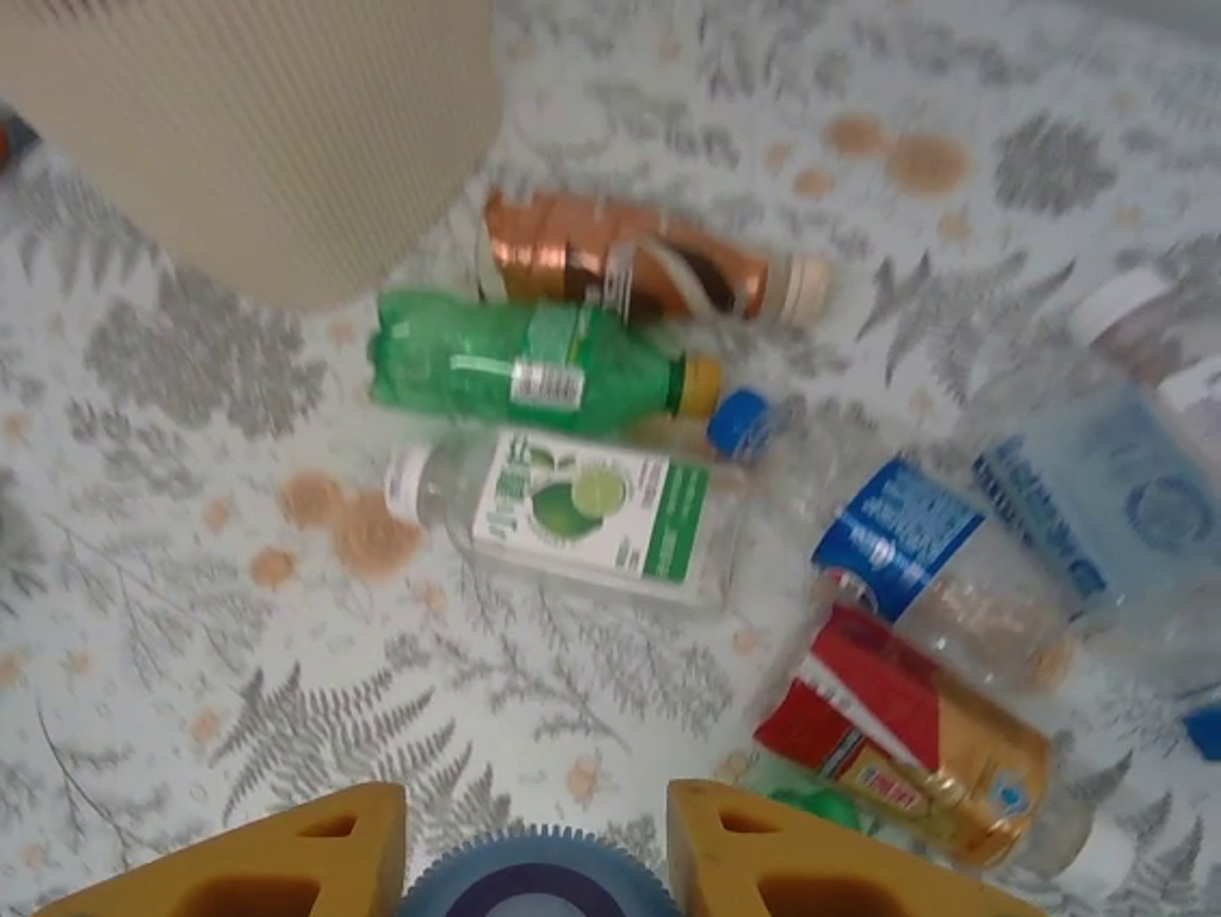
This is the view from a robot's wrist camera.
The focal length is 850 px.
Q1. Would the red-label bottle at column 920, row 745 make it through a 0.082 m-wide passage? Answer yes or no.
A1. yes

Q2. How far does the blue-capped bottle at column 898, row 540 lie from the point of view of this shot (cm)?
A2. 32.1 cm

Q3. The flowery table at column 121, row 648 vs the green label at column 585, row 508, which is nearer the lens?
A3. the green label

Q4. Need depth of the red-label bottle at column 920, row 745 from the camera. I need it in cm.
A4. 29.1 cm

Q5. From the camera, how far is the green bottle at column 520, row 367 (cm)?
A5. 37.1 cm

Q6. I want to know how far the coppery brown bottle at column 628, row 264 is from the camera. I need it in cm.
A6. 38.9 cm

